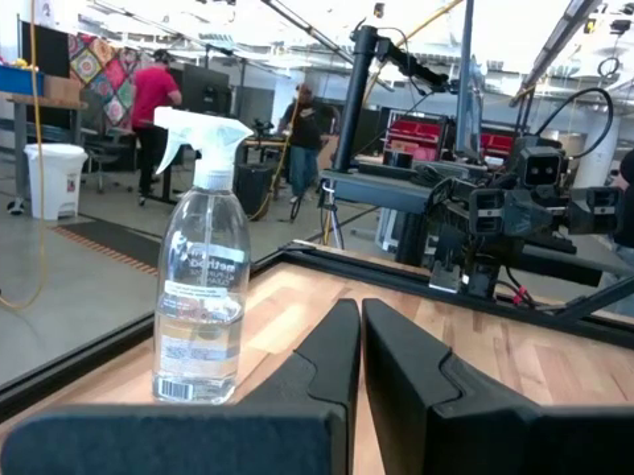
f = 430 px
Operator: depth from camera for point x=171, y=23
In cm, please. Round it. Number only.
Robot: 541
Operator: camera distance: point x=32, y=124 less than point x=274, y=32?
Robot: yes
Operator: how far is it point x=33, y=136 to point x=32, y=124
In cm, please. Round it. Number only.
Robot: 11
